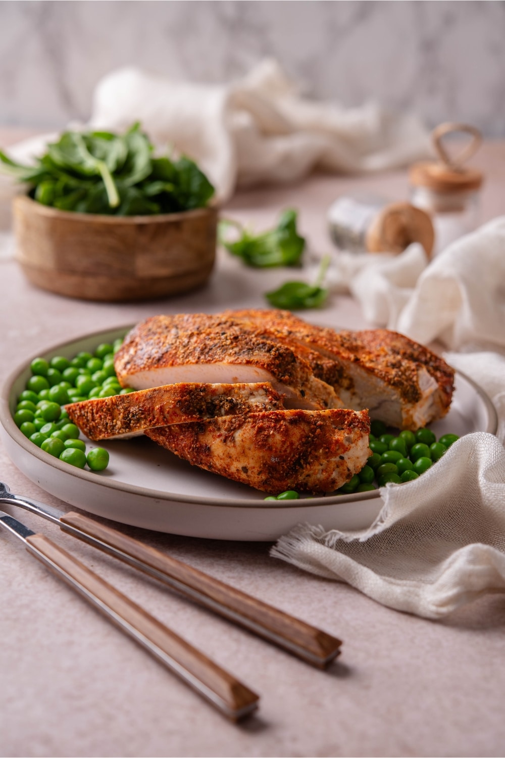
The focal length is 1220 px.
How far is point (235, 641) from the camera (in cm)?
51.9
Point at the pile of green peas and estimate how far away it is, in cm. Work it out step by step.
Location: (62, 392)
Edges: (47, 452), (103, 342)
Apparent size = sqrt((103 - 47)^2 + (452 - 342)^2) = 123 px
True size: about 6.4 cm
Depth = focal length * true size / apparent size = 1220 * 6.4 / 123 = 63.5 cm
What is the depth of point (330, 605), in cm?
53.9
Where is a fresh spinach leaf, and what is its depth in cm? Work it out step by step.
Location: (268, 243)
Edges: (224, 245), (304, 242)
Apparent size = sqrt((304 - 224)^2 + (245 - 242)^2) = 80 px
True size: about 6.0 cm
Depth = focal length * true size / apparent size = 1220 * 6.0 / 80 = 91.5 cm
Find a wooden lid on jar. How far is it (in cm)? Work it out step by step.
Location: (449, 164)
Edges: (431, 189), (474, 127)
Apparent size = sqrt((474 - 431)^2 + (189 - 127)^2) = 75 px
True size: about 5.4 cm
Depth = focal length * true size / apparent size = 1220 * 5.4 / 75 = 87.8 cm
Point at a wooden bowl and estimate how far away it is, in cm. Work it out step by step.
Location: (114, 251)
Edges: (16, 245), (214, 256)
Apparent size = sqrt((214 - 16)^2 + (256 - 245)^2) = 198 px
True size: about 13.0 cm
Depth = focal length * true size / apparent size = 1220 * 13.0 / 198 = 80.1 cm
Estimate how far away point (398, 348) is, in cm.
64.2
